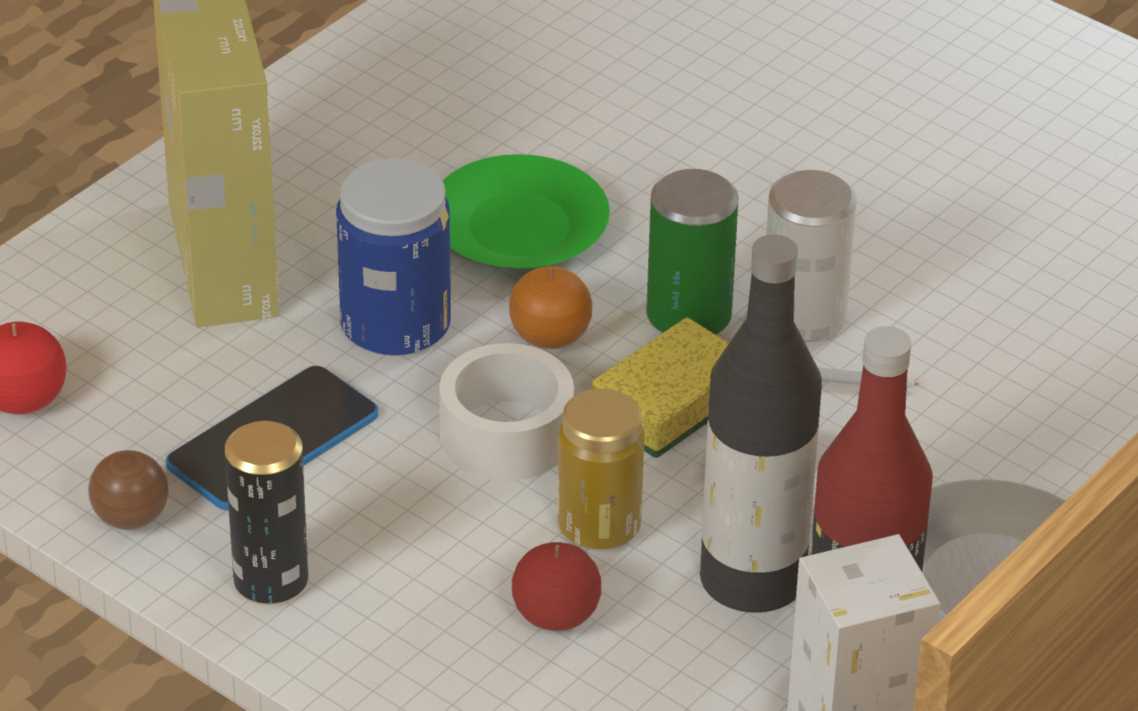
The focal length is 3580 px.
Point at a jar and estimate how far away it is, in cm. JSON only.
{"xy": [394, 257], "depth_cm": 265.2}
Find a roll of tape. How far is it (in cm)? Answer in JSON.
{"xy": [503, 383], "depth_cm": 267.5}
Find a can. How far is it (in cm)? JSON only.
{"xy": [267, 512], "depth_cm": 245.7}
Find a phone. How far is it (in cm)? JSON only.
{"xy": [289, 403], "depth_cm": 266.9}
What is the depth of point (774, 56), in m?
3.019
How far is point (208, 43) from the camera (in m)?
2.642
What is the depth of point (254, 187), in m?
2.667
